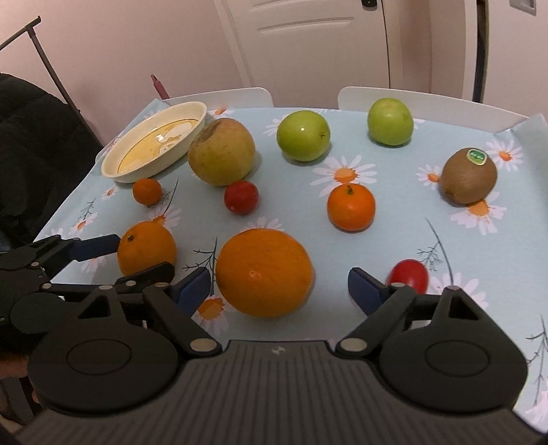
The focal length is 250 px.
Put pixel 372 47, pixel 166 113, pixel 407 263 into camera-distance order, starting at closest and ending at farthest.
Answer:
pixel 407 263, pixel 166 113, pixel 372 47

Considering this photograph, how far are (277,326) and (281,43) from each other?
1.298m

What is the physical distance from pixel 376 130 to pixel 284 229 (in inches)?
5.67

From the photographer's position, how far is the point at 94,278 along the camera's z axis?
23.5 centimetres

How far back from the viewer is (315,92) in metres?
1.239

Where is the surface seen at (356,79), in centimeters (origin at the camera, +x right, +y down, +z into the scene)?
(38.2, -63.1, 107.4)

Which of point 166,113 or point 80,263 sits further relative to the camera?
point 166,113

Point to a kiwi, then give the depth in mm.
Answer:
(468, 175), 166 mm

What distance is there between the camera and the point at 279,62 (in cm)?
117.9

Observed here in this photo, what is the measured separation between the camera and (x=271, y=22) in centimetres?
100.3

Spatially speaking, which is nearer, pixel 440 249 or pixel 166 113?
pixel 440 249

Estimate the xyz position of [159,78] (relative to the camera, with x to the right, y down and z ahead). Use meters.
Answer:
(-0.498, -0.563, 0.903)

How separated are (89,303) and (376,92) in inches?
13.32

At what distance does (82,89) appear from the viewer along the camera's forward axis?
621mm

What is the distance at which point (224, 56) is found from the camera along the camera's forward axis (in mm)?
1189

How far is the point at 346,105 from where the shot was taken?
31.4 centimetres

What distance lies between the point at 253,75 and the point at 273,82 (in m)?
0.125

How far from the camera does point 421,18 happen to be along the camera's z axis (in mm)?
683
